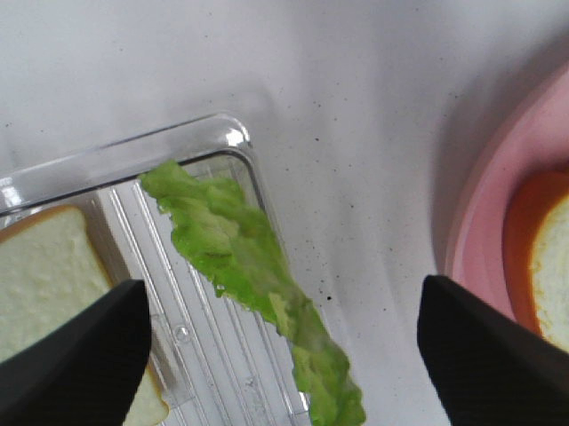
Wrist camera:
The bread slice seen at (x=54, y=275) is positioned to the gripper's left.
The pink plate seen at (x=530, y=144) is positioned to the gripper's right.
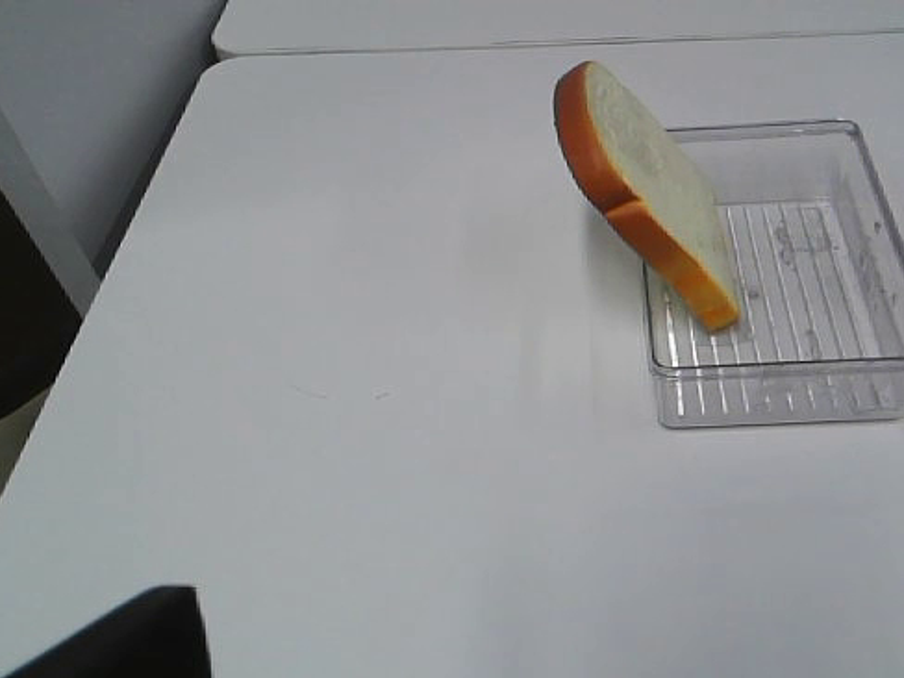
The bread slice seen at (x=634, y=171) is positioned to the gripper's right.
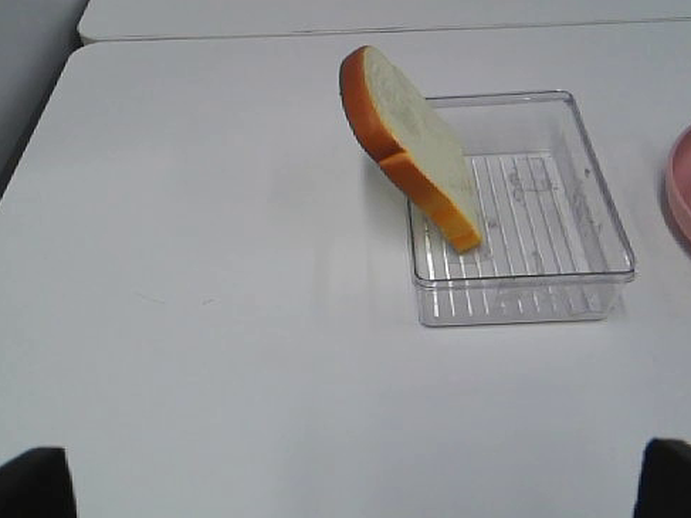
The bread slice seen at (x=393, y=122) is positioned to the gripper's right.
